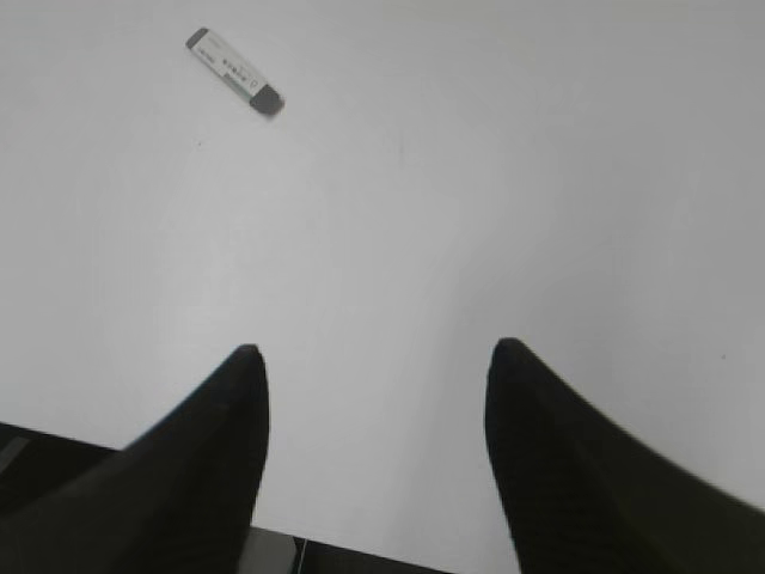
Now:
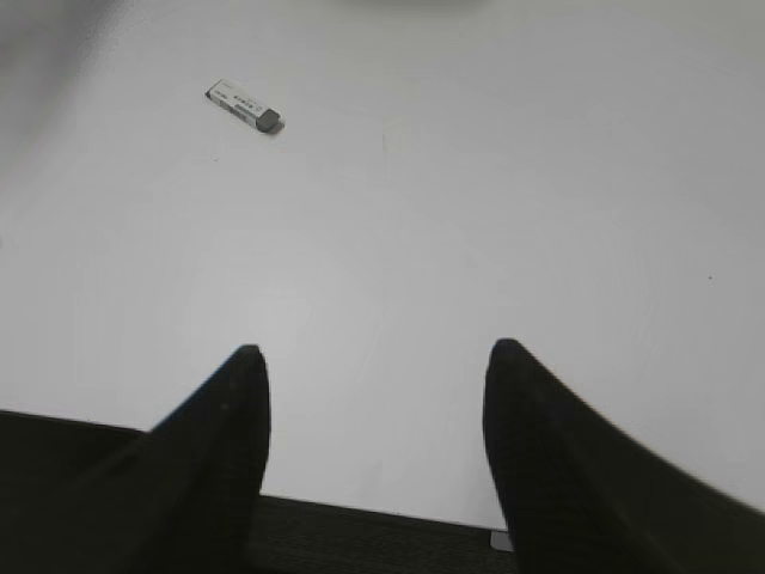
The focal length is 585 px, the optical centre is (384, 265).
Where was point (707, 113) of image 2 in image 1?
out of view
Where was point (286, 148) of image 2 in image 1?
[284, 133]
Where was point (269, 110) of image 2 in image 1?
[266, 87]
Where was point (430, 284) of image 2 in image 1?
[432, 330]
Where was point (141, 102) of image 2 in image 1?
[106, 45]
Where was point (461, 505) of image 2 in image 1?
[433, 551]
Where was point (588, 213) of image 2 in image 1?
[613, 265]
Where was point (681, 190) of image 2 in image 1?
[719, 249]
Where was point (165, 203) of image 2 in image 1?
[144, 198]
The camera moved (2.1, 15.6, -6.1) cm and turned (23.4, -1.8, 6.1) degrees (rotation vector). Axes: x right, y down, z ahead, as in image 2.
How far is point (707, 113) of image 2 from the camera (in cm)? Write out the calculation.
Same point in image 1: out of view, so can't triangulate
Depth ≈ 40.9 cm
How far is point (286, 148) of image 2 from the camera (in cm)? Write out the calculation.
Same point in image 1: (284, 133)
Lens distortion: small
With the camera's turn undone = (284, 133) rotated by (-23.4, 1.8, -6.1) degrees = (303, 385)
Parallax in y = 385 - 148 = 237 px
Pixels from centre = 385 - 265 = 120 px
Depth = (focal length · move down - pixels from centre · move ahead) / parallax = (585 · 15.6 - 120 · (-6.1)) / 237 = (9126 - (-732)) / 237 = 9858 / 237 = 41.6 cm
